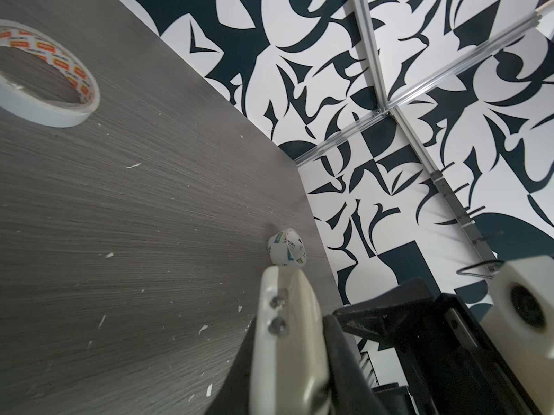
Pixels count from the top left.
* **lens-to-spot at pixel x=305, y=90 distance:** 74.4 cm.
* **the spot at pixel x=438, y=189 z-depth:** 74.3 cm.
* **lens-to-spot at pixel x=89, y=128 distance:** 28.2 cm.
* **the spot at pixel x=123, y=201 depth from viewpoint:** 28.2 cm.
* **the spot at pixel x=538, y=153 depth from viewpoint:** 63.6 cm.
